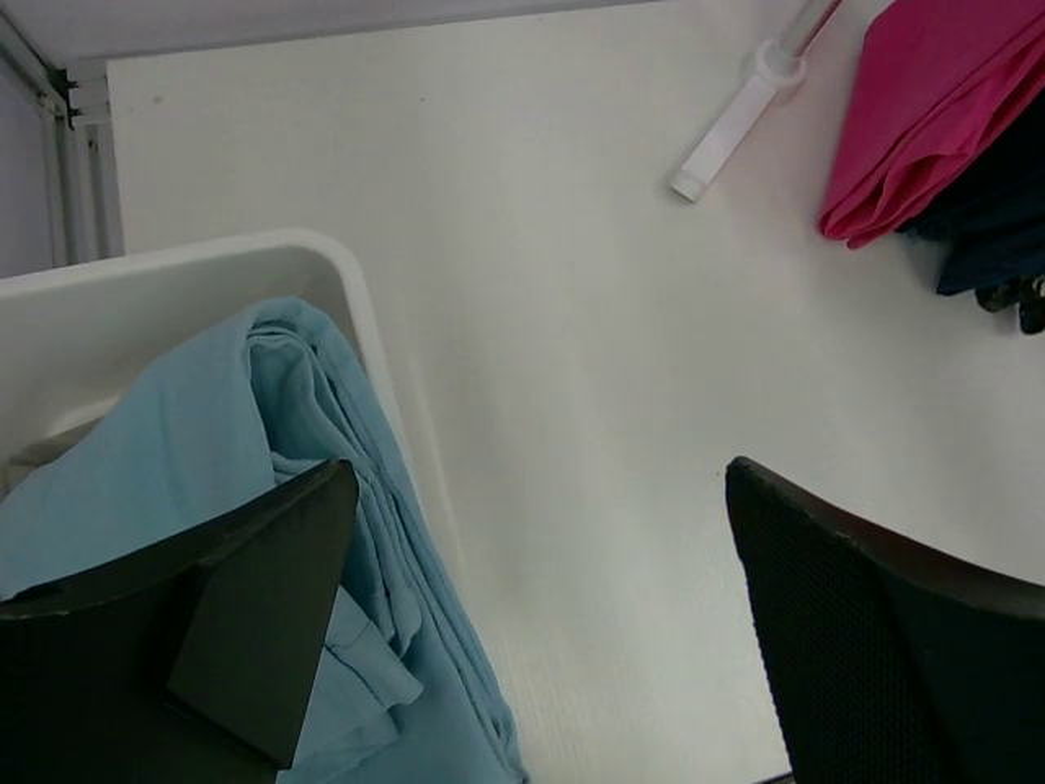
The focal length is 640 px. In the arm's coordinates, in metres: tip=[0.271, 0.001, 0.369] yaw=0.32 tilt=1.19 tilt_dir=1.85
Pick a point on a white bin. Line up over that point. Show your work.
White bin: at (82, 327)
Where the gripper would land: (494, 565)
Gap right in the picture ≈ -0.252 m
Gap up in the picture ≈ 0.127 m
Picture right, in the arm's axes = (cos(yaw), sin(yaw)) = (cos(0.32), sin(0.32)) = (0.949, 0.315)
Picture up, in the arm's axes = (-sin(yaw), cos(yaw)) = (-0.315, 0.949)
Move = gap right · picture right + gap up · picture up = -0.252 · (0.949, 0.315) + 0.127 · (-0.315, 0.949) = (-0.279, 0.041) m
New position = tip + move = (0.271, 0.001) + (-0.279, 0.041) = (-0.008, 0.042) m
Length of the move = √((-0.279)² + 0.041²) = 0.282 m
Lined up to begin with (within 0.02 m)? 0.282 ≥ 0.02, so no
